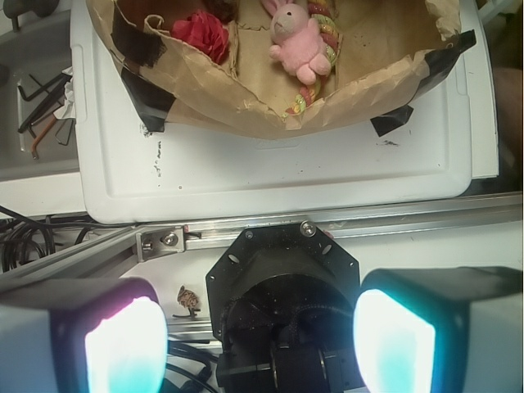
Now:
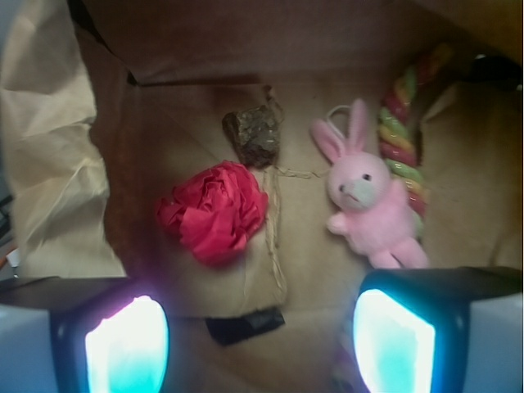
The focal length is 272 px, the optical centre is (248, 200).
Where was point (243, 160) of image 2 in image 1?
[212, 12]
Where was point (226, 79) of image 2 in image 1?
out of view
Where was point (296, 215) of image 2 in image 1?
[250, 53]
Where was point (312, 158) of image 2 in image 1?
[261, 17]
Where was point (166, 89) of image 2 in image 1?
out of view
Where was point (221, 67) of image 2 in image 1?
out of view
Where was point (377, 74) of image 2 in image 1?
out of view
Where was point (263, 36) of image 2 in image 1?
out of view
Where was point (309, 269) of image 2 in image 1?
[259, 88]
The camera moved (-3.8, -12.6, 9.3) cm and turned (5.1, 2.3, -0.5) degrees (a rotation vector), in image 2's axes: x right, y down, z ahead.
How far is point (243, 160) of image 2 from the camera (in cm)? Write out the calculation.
In image 1: (212, 12)
Lens distortion: too large to triangulate
Estimated depth ≈ 15.9 cm
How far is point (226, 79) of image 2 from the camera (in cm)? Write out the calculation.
In image 1: out of view, so can't triangulate
Estimated depth ≈ 17.1 cm
